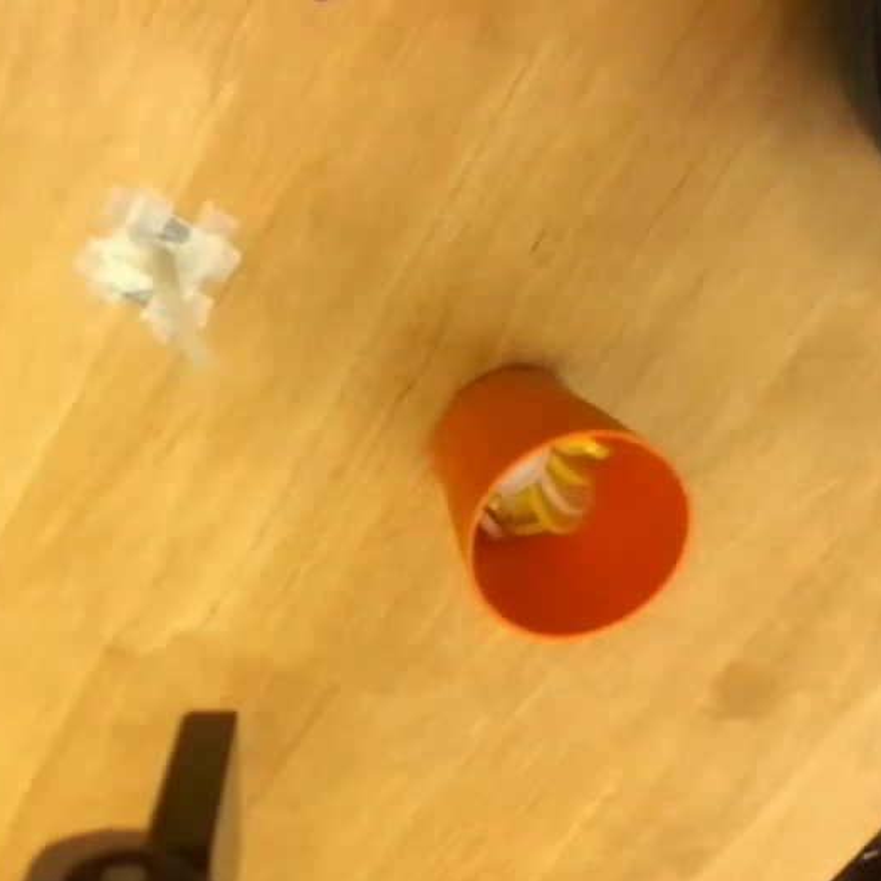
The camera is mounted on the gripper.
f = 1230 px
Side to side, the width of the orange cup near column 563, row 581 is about 9.9 cm.
